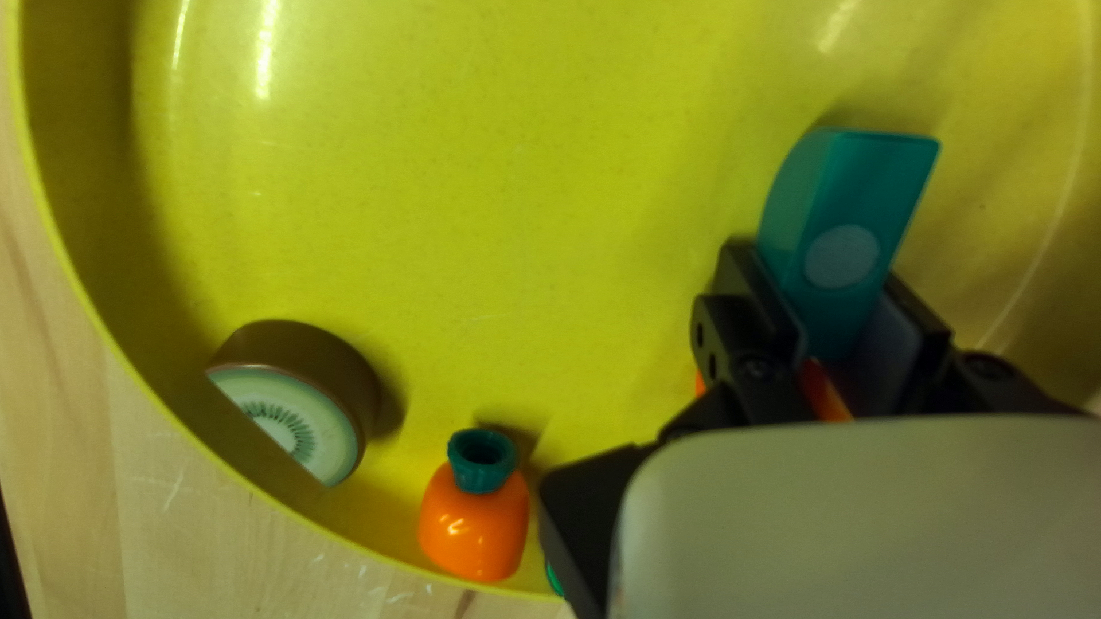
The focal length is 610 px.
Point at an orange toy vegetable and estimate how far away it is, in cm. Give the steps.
Pixel: (473, 521)
Edges: (465, 577), (487, 429)
Size in pixels = √((487 - 465)² + (577 - 429)²) = 150 px
Real size ≈ 4.3 cm
Distance = focal length × real size / size in pixels = 610 × 4.3 / 150 = 17.5 cm
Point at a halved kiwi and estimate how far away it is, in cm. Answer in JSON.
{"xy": [292, 407], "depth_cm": 16.4}
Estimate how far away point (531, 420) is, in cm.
19.0
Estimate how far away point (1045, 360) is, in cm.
15.7
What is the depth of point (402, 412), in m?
0.190
